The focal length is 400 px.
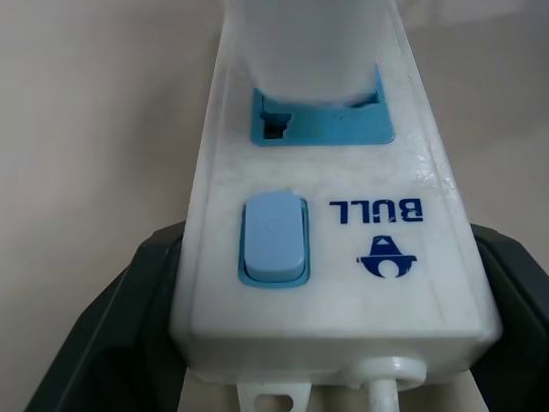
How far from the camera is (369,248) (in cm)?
7.5

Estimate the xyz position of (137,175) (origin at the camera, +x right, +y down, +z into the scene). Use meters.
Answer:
(-0.043, -0.010, 0.127)

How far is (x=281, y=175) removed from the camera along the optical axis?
0.282 feet

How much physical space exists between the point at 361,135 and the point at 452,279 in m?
0.04

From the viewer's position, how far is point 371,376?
0.231 ft

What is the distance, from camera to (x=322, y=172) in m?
0.09

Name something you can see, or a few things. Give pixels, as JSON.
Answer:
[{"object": "charger", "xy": [304, 29]}]

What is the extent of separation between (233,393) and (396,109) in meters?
0.08

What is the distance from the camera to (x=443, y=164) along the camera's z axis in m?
0.09

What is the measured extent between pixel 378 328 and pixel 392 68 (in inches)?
2.95

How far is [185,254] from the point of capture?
7.6 centimetres

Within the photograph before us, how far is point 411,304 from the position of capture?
6.8cm

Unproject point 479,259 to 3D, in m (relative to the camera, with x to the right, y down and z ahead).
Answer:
(0.037, 0.010, 0.072)

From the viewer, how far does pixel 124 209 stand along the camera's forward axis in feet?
0.39

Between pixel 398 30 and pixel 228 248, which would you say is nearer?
pixel 228 248

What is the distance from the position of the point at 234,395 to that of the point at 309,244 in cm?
4.0

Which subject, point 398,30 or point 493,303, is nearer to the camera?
point 493,303
